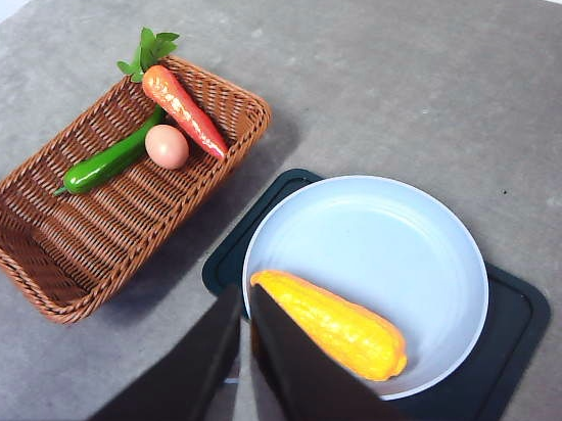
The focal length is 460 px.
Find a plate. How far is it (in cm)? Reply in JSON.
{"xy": [370, 238], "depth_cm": 43.0}
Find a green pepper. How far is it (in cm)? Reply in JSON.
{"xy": [93, 172], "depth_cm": 50.0}
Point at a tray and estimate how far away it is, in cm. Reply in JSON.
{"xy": [474, 394], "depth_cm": 35.1}
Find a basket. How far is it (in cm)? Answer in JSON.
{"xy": [67, 248], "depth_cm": 48.7}
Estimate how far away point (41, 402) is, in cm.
41.3
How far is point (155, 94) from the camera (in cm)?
51.6
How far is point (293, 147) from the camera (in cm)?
51.9
